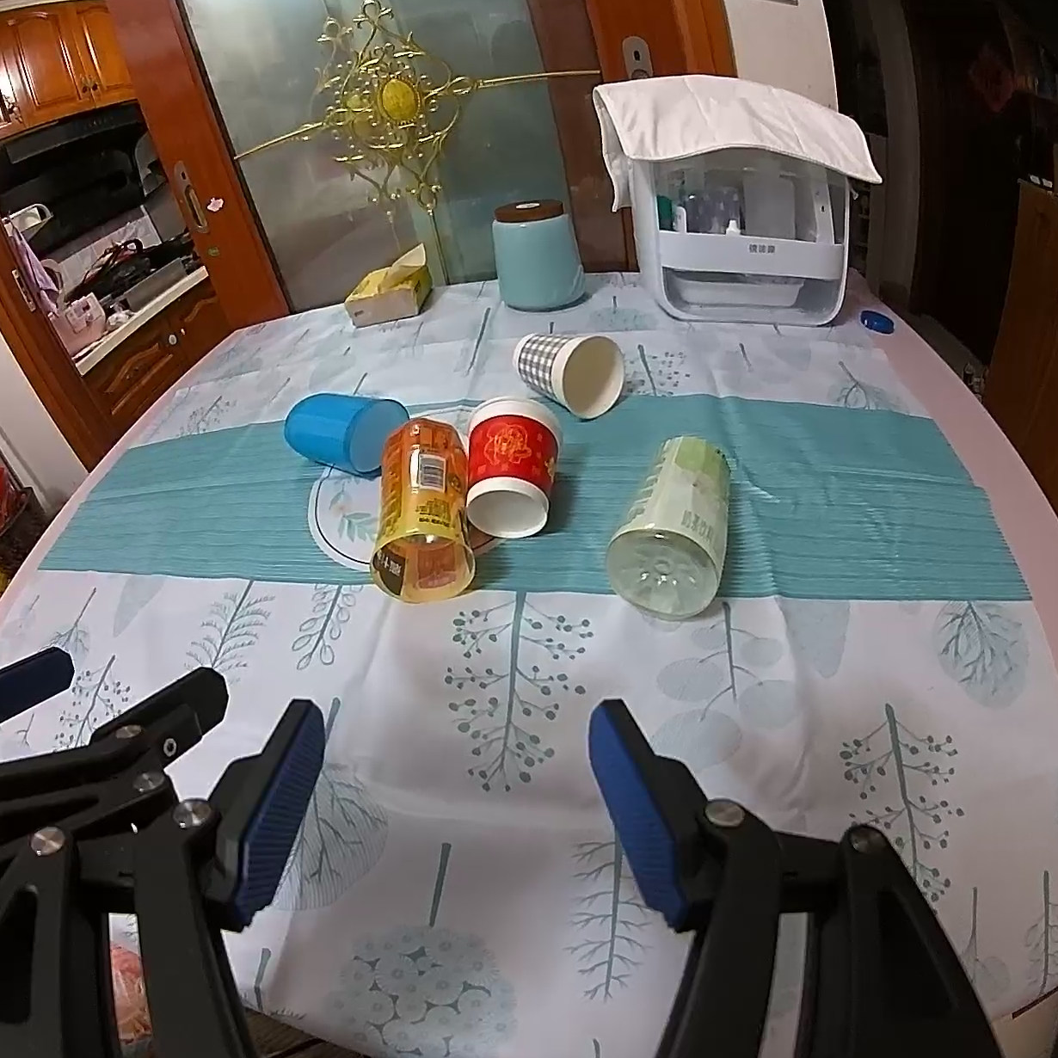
**Picture this frame reflected across its horizontal center line. On which side of the grey checked paper cup located at column 571, row 371, right or left, does the blue plastic cup located at column 339, row 433 land?**
left

**If a printed copy of the photo were rotated by 180 degrees twice, where would the blue plastic cup located at column 339, row 433 be, left or right?**
left

